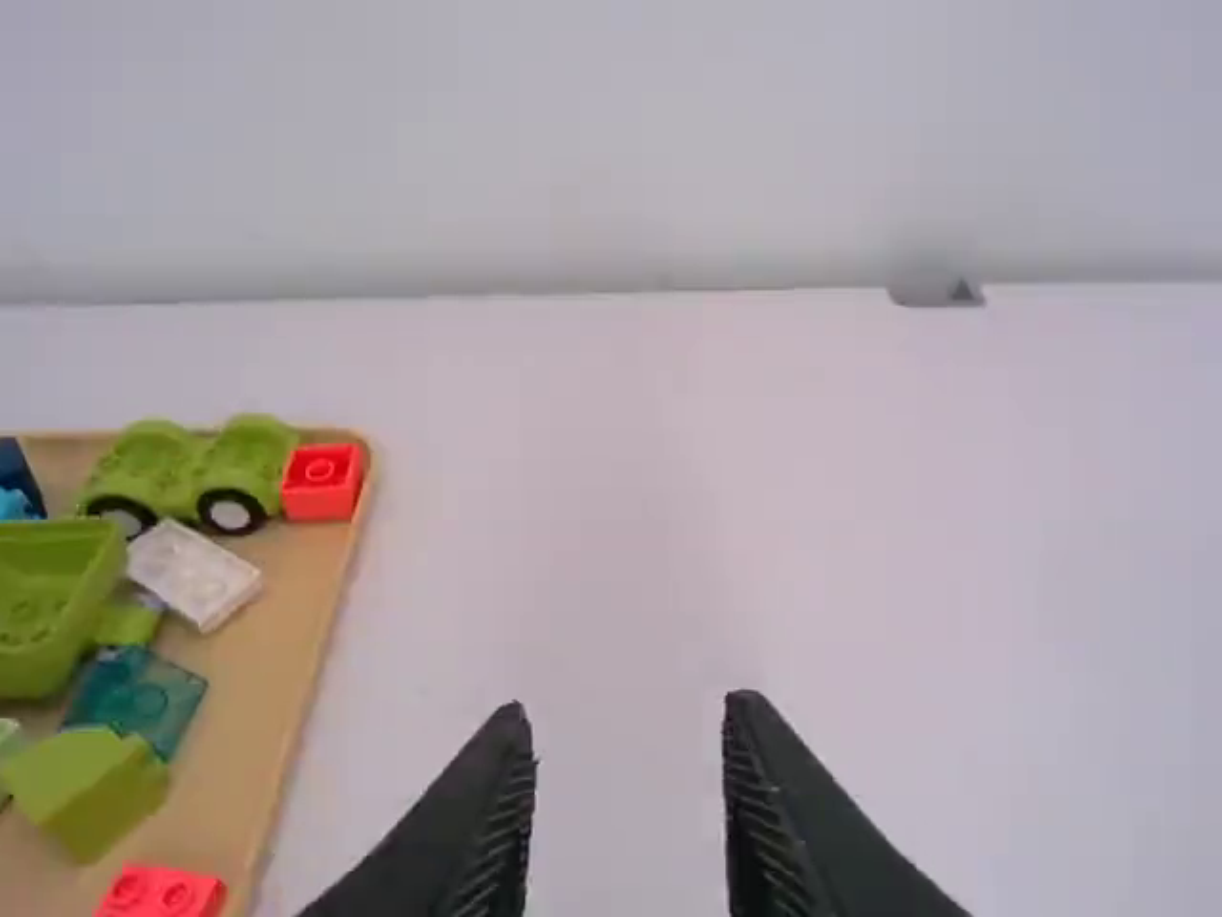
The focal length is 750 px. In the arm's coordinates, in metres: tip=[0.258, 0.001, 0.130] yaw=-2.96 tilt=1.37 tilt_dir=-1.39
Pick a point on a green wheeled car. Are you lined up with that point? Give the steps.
Green wheeled car: pixel (188, 469)
Spot straight below the gripper: below the picture
Offset right in the picture ≈ -0.211 m
Offset up in the picture ≈ 0.226 m
Picture right, in the arm's axes = (cos(yaw), sin(yaw)) = (cos(-2.96), sin(-2.96)) = (-0.984, -0.181)
Picture up, in the arm's axes = (-sin(yaw), cos(yaw)) = (0.181, -0.984)
Move = offset right × picture right + offset up × picture up = -0.211 × (-0.984, -0.181) + 0.226 × (0.181, -0.984) = (0.249, -0.184) m
New position = tip + move = (0.258, 0.001) + (0.249, -0.184) = (0.507, -0.183) m
Length of the move = √(0.249² + (-0.184)²) = 0.310 m
Lined up (within 0.02 m)? 0.310 ≥ 0.02, so no
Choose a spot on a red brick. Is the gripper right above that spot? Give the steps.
Red brick: pixel (321, 480)
Spot straight below the gripper: below the picture
Offset right in the picture ≈ -0.146 m
Offset up in the picture ≈ 0.222 m
Picture right, in the arm's axes = (cos(yaw), sin(yaw)) = (cos(-2.96), sin(-2.96)) = (-0.984, -0.181)
Picture up, in the arm's axes = (-sin(yaw), cos(yaw)) = (0.181, -0.984)
Move = offset right × picture right + offset up × picture up = -0.146 × (-0.984, -0.181) + 0.222 × (0.181, -0.984) = (0.184, -0.192) m
New position = tip + move = (0.258, 0.001) + (0.184, -0.192) = (0.442, -0.191) m
Length of the move = √(0.184² + (-0.192)²) = 0.266 m
Lined up (within 0.02 m)? 0.266 ≥ 0.02, so no
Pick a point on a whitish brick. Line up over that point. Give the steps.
Whitish brick: pixel (193, 570)
Spot straight below the gripper: below the picture
Offset right in the picture ≈ -0.190 m
Offset up in the picture ≈ 0.173 m
Picture right, in the arm's axes = (cos(yaw), sin(yaw)) = (cos(-2.96), sin(-2.96)) = (-0.984, -0.181)
Picture up, in the arm's axes = (-sin(yaw), cos(yaw)) = (0.181, -0.984)
Move = offset right × picture right + offset up × picture up = -0.190 × (-0.984, -0.181) + 0.173 × (0.181, -0.984) = (0.218, -0.136) m
New position = tip + move = (0.258, 0.001) + (0.218, -0.136) = (0.476, -0.135) m
Length of the move = √(0.218² + (-0.136)²) = 0.257 m
Lined up before moving (within 0.02 m)? 0.257 ≥ 0.02, so no
